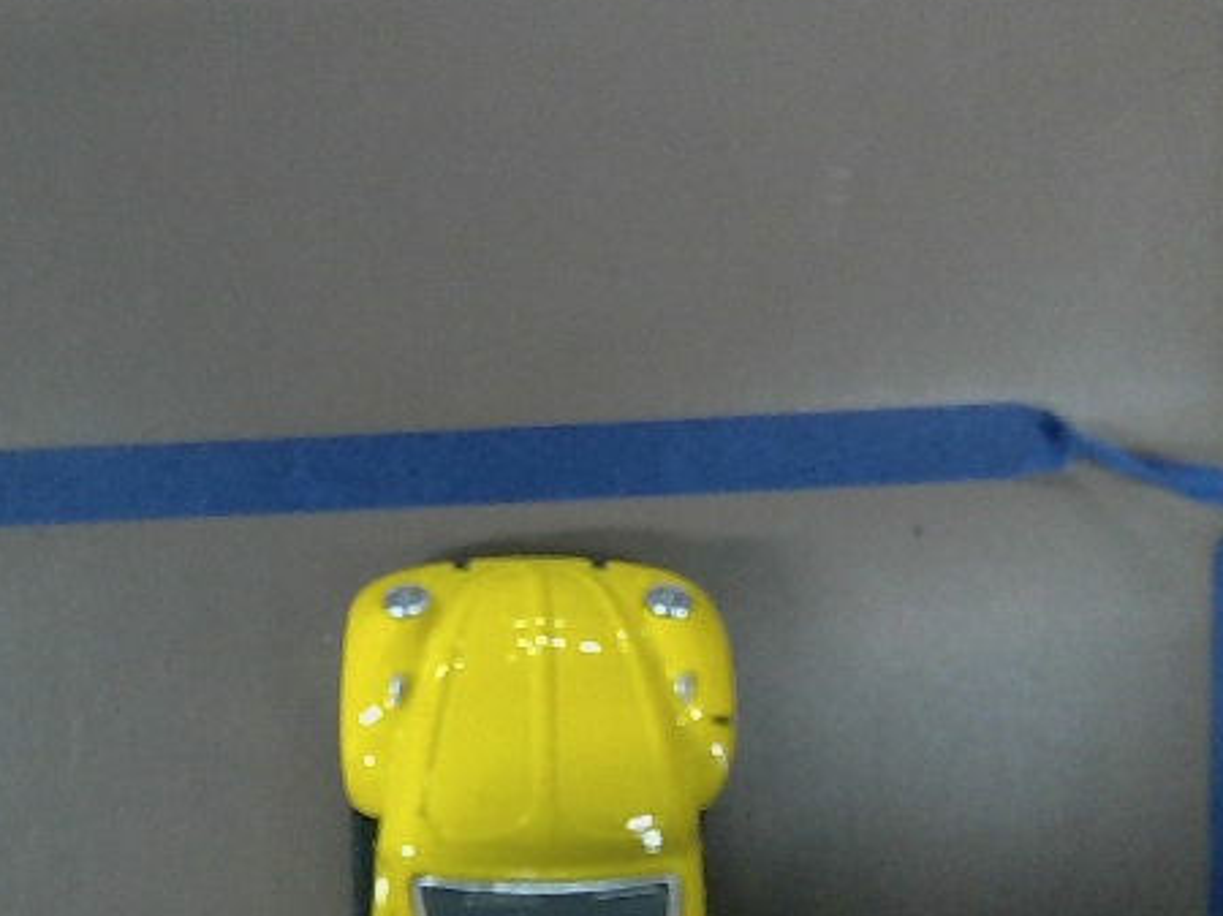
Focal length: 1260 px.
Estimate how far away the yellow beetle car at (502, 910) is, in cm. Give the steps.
Physical size ≈ 3.9 cm
Edges: (370, 910), (705, 910)
Apparent size = 705 - 370 = 335 px
Distance = focal length · physical size / apparent size = 1260 · 3.9 / 335 = 14.7 cm
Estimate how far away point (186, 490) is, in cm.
16.8
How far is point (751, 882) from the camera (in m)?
0.174
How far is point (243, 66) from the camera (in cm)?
16.3
